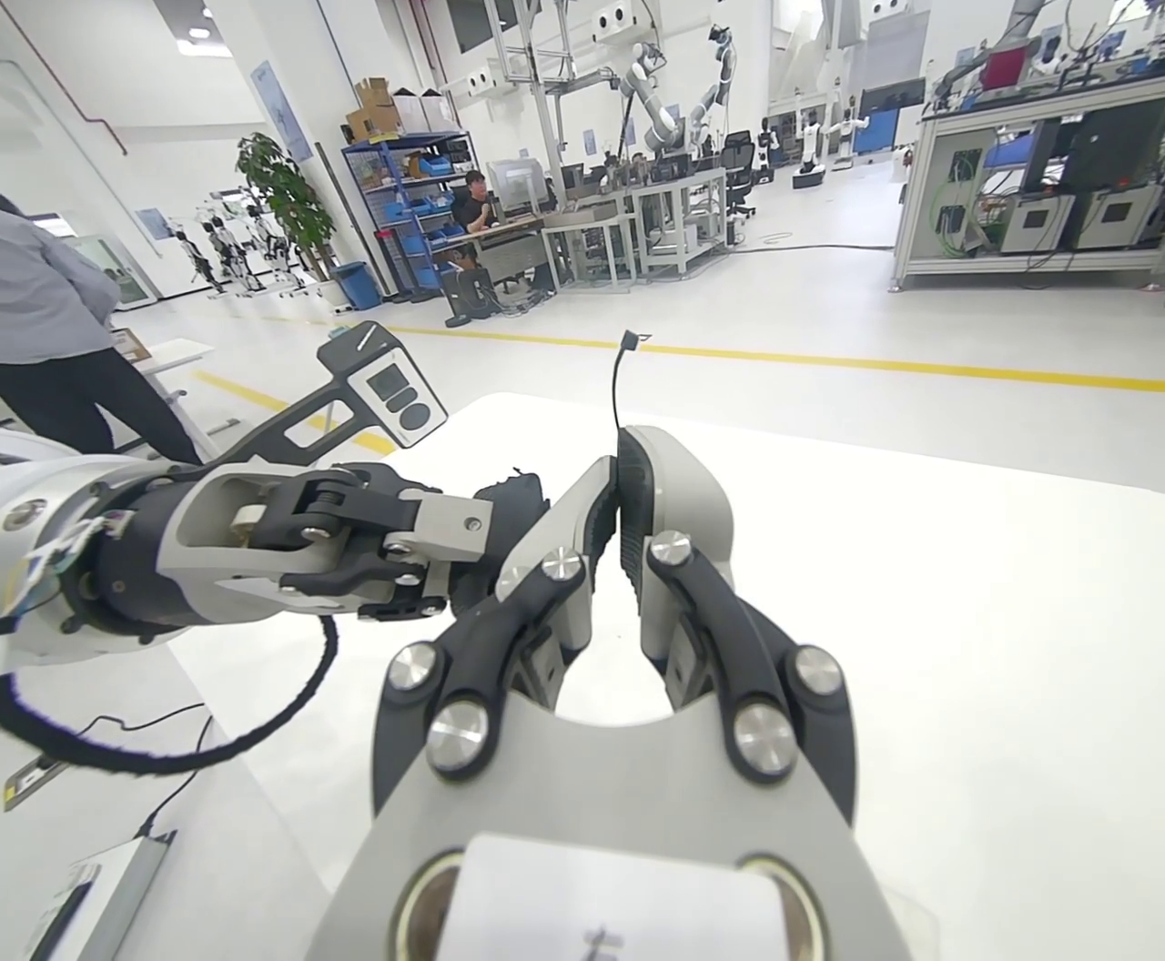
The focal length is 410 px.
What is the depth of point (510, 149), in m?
5.224
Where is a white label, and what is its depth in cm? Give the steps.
Position in the image: (523, 899)
Endpoints: (452, 897), (779, 897)
Span in the image = 779 - 452 = 327 px
Actual span ≈ 3.6 cm
Depth = focal length × actual span / span in the image = 410 × 3.6 / 327 = 4.5 cm
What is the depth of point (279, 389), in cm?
305.8
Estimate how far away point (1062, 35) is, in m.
2.292
